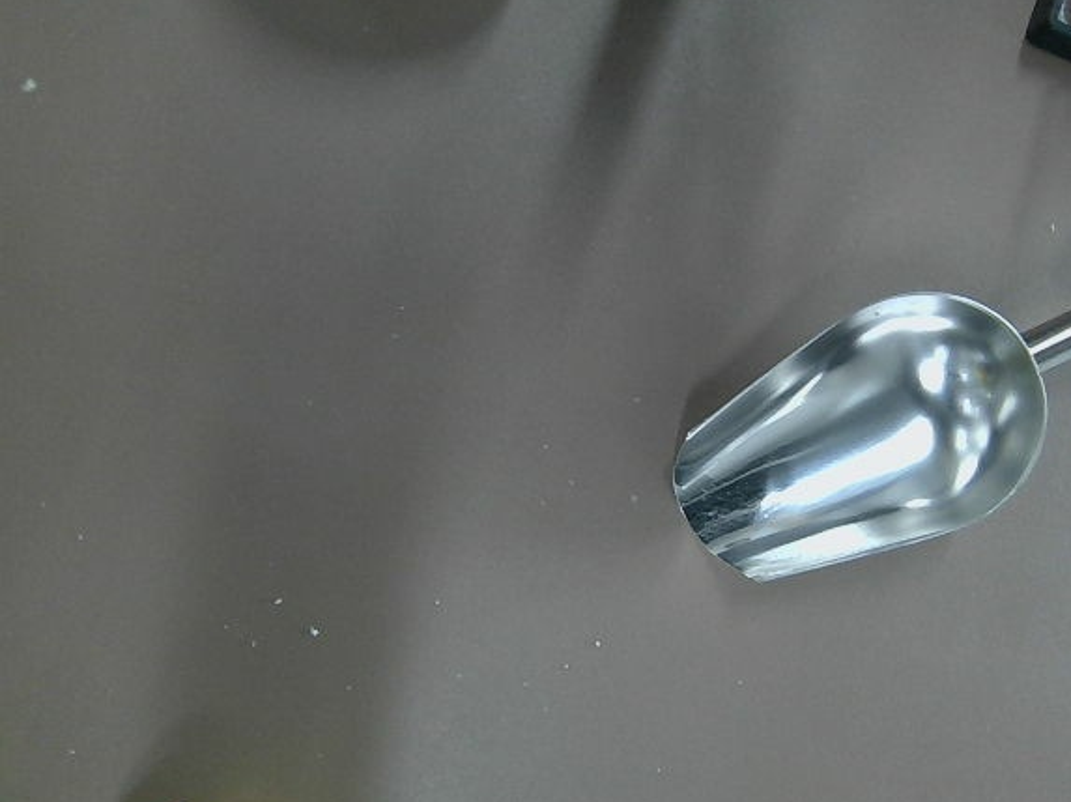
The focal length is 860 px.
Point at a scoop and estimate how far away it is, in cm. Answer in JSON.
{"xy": [886, 436], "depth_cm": 35.4}
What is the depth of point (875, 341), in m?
0.351
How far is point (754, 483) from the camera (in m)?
0.357
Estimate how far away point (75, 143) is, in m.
0.345
